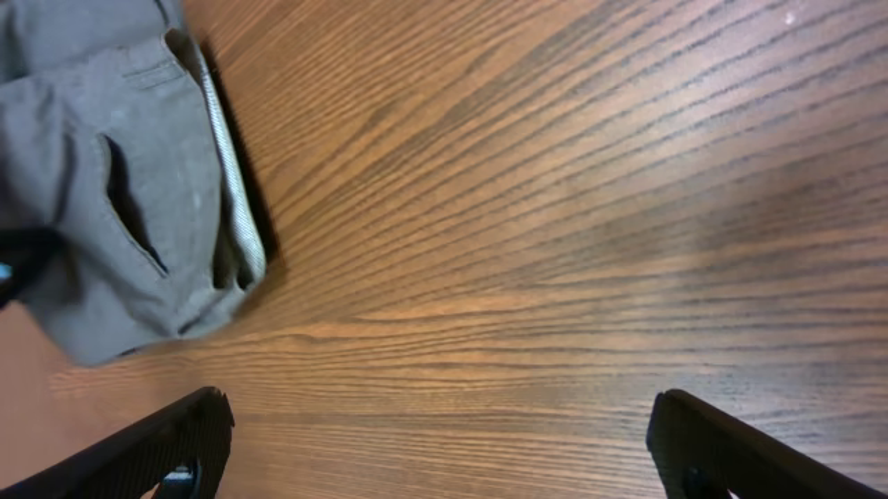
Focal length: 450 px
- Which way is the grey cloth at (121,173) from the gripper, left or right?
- Left.
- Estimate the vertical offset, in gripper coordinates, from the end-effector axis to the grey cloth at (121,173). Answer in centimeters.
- Down 2.6 centimetres.
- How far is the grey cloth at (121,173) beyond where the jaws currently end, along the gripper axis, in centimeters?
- Approx. 28.6 centimetres.
